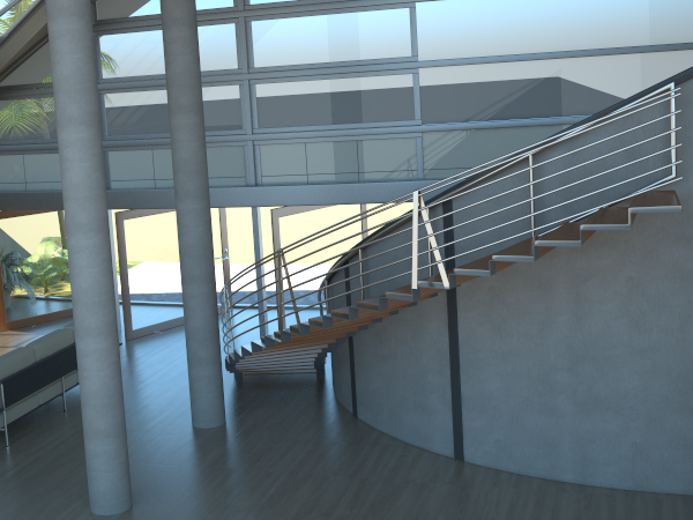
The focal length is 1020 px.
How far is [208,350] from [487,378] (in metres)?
3.18

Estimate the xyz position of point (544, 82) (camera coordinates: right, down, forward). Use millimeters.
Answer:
(2662, -2396, 13946)

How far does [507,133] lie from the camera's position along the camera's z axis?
46.3 feet

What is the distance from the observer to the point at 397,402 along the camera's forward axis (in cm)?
1065

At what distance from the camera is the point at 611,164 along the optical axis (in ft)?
28.9

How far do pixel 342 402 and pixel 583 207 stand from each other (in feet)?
13.7

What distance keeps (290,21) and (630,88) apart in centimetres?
471

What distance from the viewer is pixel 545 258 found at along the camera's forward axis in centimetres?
919

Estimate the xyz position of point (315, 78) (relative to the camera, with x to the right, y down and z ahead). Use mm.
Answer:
(-433, -2579, 14413)

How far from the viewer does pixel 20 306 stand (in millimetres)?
16648

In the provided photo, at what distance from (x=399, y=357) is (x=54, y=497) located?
3.62m

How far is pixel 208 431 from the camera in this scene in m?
11.2

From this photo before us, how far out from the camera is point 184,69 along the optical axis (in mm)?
10669

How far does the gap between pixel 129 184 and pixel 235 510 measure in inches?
300

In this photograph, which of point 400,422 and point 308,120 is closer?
point 400,422

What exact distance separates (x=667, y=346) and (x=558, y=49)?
6046 millimetres

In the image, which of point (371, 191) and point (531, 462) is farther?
point (371, 191)

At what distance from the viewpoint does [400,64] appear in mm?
14107

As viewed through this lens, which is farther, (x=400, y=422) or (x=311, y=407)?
(x=311, y=407)

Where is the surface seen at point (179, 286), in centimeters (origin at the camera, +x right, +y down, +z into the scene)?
(-266, 42, 1622)

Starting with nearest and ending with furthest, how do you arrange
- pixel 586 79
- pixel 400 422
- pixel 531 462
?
pixel 531 462 → pixel 400 422 → pixel 586 79

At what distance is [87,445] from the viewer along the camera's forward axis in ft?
29.8

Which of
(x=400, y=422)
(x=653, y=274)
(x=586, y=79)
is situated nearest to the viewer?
(x=653, y=274)
